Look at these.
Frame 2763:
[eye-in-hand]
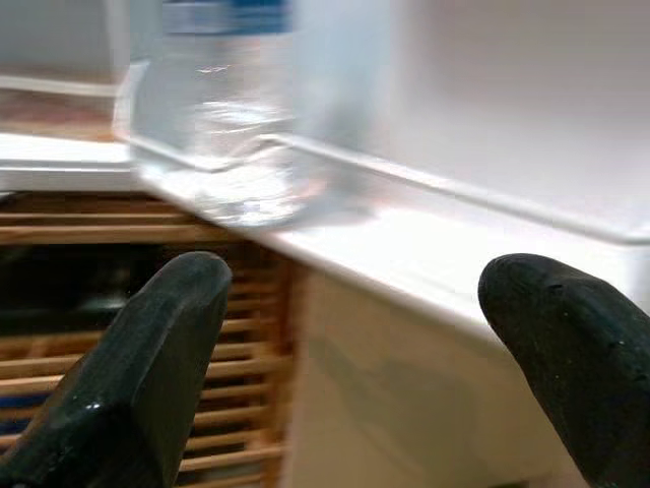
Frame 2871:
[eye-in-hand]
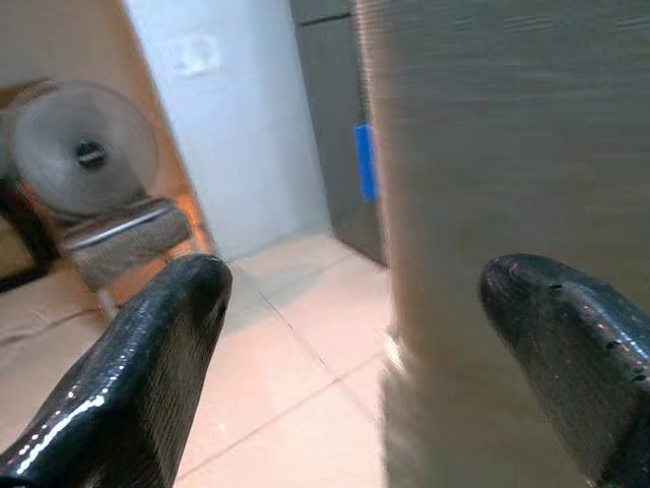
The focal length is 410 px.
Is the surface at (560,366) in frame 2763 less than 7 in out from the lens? yes
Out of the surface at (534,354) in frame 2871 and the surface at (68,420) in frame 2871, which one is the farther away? surface at (534,354) in frame 2871
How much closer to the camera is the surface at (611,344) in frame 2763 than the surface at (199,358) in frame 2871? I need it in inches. 0.9
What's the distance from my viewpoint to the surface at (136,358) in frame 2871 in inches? 2.5
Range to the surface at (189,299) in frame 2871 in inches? 3.1
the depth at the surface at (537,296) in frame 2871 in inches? 3.2
